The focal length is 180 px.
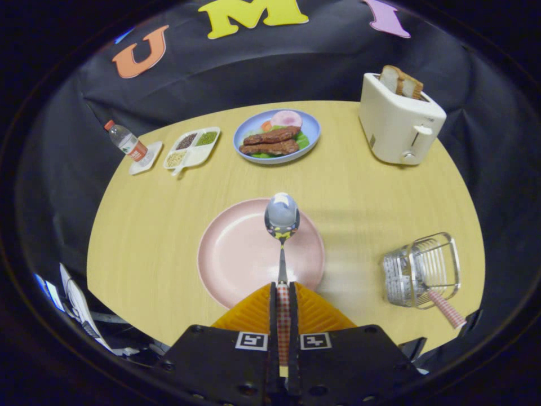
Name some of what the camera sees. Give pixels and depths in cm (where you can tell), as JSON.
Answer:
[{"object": "wire cutlery holder", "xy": [423, 271]}, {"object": "metal spoon", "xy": [281, 217], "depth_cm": 18.9}, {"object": "small water bottle", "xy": [122, 138]}, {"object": "pink plate", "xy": [239, 254], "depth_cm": 29.0}, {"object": "fork", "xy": [446, 308]}, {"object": "white toaster", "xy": [400, 121], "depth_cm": 21.1}]

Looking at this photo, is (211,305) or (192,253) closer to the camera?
(211,305)

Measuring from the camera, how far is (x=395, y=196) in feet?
0.94

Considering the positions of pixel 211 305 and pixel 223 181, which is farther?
pixel 223 181

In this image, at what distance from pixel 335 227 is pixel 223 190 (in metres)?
0.24

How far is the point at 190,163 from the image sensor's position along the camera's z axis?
16.32 inches

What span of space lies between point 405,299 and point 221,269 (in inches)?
11.17

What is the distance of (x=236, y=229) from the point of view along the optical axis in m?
0.31

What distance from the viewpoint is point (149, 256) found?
1.062 feet

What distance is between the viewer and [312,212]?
310 mm

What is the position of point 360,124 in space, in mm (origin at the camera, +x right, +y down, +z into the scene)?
(234, -244, 401)

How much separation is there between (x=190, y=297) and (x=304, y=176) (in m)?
0.35

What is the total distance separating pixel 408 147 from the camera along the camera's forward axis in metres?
0.25

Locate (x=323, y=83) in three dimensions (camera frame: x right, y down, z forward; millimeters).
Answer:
(174, -500, 498)

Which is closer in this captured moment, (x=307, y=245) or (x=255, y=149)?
(x=307, y=245)

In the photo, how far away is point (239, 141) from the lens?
0.41 m

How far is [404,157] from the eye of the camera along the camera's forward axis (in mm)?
273

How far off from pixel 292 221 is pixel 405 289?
176 millimetres
